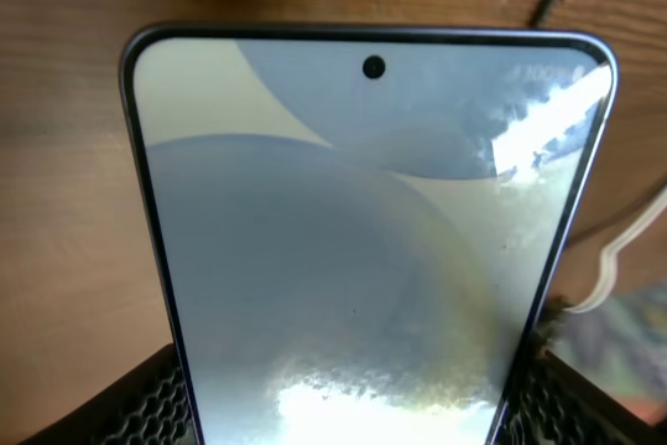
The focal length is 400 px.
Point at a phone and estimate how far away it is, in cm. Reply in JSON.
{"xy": [363, 158], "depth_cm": 6.5}
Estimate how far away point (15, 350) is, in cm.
22.7
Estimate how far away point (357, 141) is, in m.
0.06
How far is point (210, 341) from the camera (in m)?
0.08
